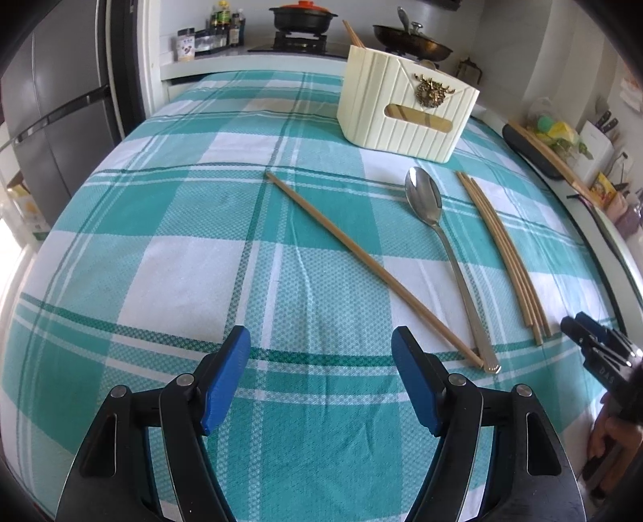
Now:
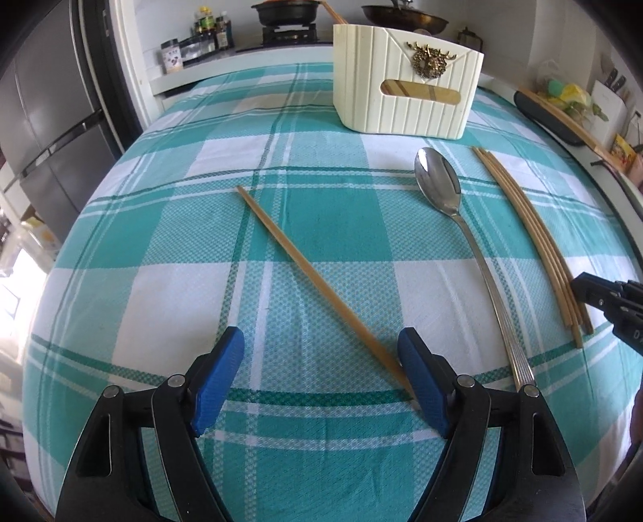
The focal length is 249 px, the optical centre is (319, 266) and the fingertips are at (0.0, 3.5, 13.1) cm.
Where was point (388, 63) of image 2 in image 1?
[395, 89]
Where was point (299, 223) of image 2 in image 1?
[305, 215]
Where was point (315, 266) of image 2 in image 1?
[318, 251]
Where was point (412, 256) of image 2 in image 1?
[398, 253]
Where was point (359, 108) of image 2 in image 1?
[362, 125]
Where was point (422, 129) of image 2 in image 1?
[414, 151]
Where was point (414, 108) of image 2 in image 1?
[409, 131]
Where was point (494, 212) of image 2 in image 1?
[469, 227]
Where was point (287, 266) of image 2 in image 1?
[295, 248]
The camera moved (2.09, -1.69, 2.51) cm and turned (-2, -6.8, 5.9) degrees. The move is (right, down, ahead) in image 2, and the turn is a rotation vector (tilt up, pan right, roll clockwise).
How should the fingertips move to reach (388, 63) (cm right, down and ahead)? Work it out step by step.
Match in image 1: (395, 89)
Lens distortion: too large to triangulate
Estimated depth ≈ 16.8 cm
Right of the camera ≈ 6.5 cm
Down from the camera ≈ -19.0 cm
Offset = (right, down, depth) - fingertips = (6.5, -19.0, 16.8) - (0.0, 3.5, 13.1) = (6.5, -22.5, 3.7) cm
Between the fingers? no
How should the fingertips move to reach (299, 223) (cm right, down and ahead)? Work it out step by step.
Match in image 1: (305, 215)
Lens distortion: small
Without the rotation = (305, 215) rotated by (2, 6.8, -5.9) degrees = (329, 206)
Disparity in x = 329 - 299 = 30 px
Pixels from centre = 329 - 319 = 10 px
Depth = (focal length × move right - pixels from centre × move ahead) / disparity = (249 × 2.09 - 10 × 2.51) / 30 = (520.41 - 25.1) / 30 = 495.31 / 30 = 16.5 cm
Right of the camera = (x - centre x) × depth / focal length = (299 - 319) × 16.5 / 249 = -1.3 cm
Down from the camera = (y - centre y) × depth / focal length = (223 - 266) × 16.5 / 249 = -2.8 cm
Offset = (right, down, depth) - fingertips = (-1.3, -2.8, 16.5) - (0.0, 3.5, 13.1) = (-1.3, -6.3, 3.4) cm
Between the fingers? no
